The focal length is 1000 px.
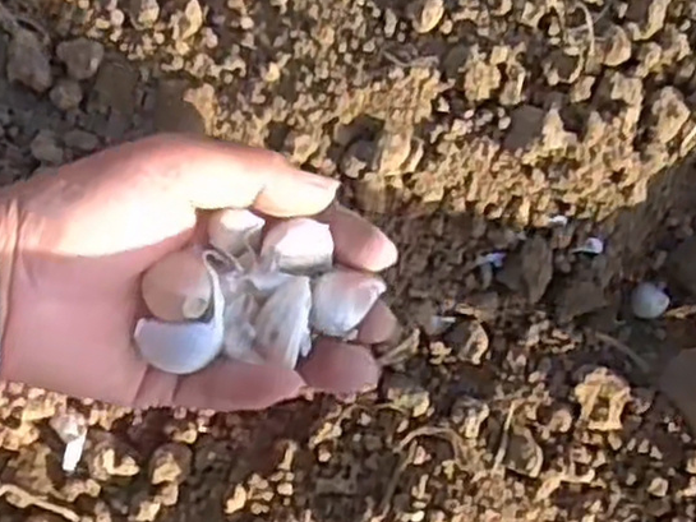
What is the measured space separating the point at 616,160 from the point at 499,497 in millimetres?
146

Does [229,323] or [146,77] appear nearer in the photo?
[229,323]

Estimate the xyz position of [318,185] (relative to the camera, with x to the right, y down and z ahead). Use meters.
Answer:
(-0.010, -0.024, 0.324)

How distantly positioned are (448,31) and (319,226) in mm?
108

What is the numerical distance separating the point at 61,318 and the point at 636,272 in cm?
24.7

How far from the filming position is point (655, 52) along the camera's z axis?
38.9 centimetres

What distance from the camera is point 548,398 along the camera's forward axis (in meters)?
0.421

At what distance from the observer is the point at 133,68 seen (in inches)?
15.01

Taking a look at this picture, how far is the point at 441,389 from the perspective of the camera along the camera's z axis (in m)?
0.429

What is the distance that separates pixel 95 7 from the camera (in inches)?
15.28

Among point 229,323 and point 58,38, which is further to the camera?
point 58,38

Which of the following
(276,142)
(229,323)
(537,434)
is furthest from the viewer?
(537,434)

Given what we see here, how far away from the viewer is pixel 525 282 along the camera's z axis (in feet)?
1.319

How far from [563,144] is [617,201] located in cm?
3.6

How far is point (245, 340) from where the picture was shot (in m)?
0.320

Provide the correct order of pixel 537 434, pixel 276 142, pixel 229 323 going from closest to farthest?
pixel 229 323 < pixel 276 142 < pixel 537 434

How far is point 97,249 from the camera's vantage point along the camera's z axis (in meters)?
0.292

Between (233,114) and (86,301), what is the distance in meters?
0.108

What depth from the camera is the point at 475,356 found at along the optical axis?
1.394 ft

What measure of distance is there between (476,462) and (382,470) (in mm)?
40

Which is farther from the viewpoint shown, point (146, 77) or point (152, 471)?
point (152, 471)

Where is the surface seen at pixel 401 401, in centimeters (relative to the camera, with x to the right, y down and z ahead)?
(2.3, 5.9, 41.9)

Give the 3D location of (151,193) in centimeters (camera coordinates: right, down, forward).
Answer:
(-5.9, -2.0, 29.8)
